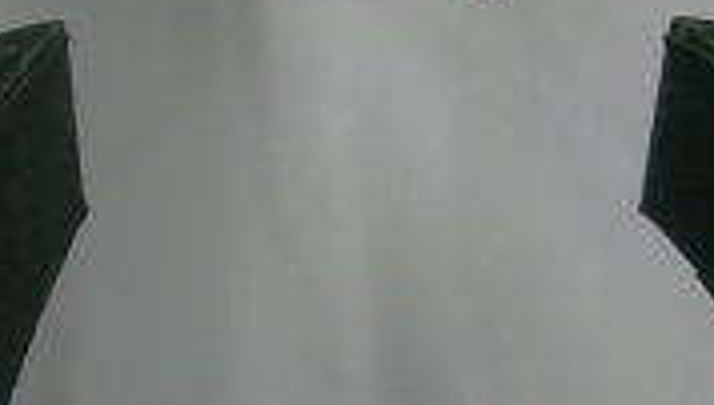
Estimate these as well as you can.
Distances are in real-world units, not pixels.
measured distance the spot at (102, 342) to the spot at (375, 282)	0.060 m
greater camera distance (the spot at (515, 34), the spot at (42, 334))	the spot at (515, 34)
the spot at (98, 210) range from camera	0.202 m
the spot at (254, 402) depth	0.182 m
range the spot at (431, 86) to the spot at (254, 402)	0.087 m
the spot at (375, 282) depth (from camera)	0.193 m
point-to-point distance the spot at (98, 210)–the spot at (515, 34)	0.112 m
